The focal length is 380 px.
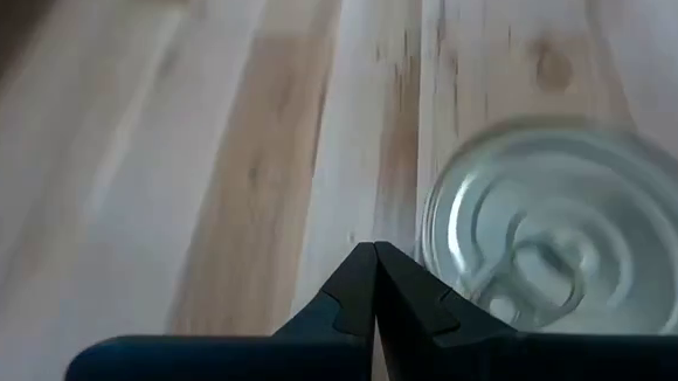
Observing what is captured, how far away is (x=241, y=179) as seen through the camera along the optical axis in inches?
6.37

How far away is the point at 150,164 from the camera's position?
0.547ft

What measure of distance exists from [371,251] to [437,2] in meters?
0.170

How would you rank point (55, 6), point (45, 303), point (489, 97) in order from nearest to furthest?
point (45, 303), point (489, 97), point (55, 6)

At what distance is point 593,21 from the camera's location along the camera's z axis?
7.86 inches

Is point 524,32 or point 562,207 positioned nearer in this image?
point 562,207

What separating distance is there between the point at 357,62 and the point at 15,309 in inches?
6.92

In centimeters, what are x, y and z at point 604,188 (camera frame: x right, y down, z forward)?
(10.7, -0.1, 15.0)

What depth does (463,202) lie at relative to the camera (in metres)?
0.153

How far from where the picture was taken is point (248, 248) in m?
0.148

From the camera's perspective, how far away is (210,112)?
178mm

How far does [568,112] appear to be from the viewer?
0.173 m

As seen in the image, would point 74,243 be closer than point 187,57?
Yes

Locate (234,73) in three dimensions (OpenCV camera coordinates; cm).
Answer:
(-5.2, -5.8, 19.0)

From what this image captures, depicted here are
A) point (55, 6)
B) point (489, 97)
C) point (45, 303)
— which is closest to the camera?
point (45, 303)

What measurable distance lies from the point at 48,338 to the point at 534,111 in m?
0.218

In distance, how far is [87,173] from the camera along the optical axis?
16.5 centimetres

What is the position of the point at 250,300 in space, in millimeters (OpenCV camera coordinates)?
(-32, 41, 139)

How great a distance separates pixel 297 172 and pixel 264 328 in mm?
64

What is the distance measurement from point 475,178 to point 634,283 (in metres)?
0.067

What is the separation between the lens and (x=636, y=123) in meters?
0.170

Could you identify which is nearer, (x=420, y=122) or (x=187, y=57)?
(x=420, y=122)

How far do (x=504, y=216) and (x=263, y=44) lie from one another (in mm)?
144
